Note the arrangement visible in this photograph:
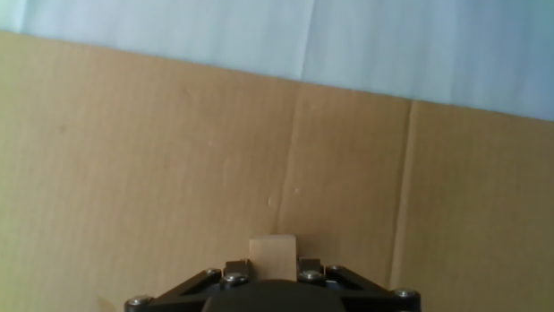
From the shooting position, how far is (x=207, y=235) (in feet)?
0.955

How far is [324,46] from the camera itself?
0.313m

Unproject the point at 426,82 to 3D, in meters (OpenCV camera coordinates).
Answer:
(0.115, -0.057, 0.312)

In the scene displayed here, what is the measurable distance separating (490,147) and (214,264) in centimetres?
22.1

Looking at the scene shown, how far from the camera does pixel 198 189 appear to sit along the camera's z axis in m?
0.294

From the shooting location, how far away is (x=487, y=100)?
1.021 ft

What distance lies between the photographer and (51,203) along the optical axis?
291mm

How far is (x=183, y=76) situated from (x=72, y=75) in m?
0.081

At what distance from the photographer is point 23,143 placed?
11.61 inches

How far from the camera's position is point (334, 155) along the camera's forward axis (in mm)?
299

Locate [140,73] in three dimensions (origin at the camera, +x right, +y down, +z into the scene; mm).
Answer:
(-102, -61, 303)

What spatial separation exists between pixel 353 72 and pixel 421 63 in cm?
5.4

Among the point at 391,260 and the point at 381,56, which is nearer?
the point at 391,260

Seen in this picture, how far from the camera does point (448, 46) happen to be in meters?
0.315

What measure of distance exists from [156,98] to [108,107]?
35 mm

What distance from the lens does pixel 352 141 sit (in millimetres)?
301

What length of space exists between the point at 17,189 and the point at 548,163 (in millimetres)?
389

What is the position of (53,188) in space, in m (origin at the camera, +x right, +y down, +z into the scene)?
(-0.160, 0.023, 0.292)

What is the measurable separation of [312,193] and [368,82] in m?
0.096

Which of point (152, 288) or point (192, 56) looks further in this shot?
point (192, 56)
